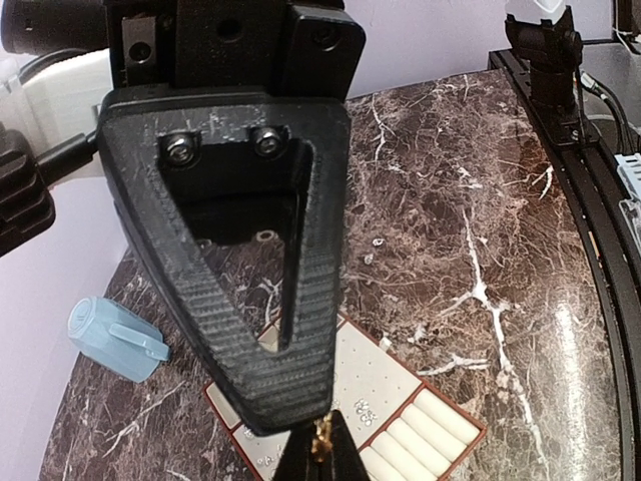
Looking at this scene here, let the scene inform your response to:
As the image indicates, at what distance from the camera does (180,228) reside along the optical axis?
0.065 m

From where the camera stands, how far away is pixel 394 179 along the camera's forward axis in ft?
1.363

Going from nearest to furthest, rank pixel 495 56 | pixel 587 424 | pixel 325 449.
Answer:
pixel 325 449 < pixel 587 424 < pixel 495 56

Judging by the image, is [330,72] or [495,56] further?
[495,56]

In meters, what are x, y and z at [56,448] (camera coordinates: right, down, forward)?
(-0.392, 0.315, 0.357)

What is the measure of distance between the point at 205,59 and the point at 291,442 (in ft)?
0.310

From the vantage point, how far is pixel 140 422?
13.33 inches

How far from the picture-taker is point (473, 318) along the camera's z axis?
10.68 inches

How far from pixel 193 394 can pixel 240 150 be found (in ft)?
1.121

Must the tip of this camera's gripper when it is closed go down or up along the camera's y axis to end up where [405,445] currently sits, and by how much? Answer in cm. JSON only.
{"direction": "down", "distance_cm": 9.2}

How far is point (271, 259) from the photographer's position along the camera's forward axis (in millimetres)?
418

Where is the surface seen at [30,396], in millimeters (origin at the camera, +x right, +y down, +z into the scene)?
(-464, 253, 393)

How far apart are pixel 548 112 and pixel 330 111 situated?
43.5 centimetres

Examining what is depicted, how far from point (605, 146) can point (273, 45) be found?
1.413 feet

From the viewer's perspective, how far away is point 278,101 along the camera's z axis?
0.268 ft

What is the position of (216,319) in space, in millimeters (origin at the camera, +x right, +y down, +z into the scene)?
(-18, 14, 61)

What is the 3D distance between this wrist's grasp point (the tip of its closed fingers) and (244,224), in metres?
0.063

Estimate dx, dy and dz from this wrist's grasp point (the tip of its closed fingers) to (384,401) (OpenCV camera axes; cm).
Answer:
(5.2, 6.7, 14.7)

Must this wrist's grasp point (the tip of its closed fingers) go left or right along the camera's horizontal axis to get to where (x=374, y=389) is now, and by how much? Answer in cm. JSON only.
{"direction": "right", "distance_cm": 4.6}

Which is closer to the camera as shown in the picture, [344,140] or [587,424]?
[344,140]

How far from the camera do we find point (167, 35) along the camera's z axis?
0.071 metres

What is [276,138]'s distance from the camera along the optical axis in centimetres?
7.9

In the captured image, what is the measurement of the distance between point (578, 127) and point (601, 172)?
0.237 ft

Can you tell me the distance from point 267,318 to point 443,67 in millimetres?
555

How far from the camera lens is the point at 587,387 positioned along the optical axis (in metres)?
0.189

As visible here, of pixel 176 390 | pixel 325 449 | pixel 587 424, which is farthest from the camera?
pixel 176 390
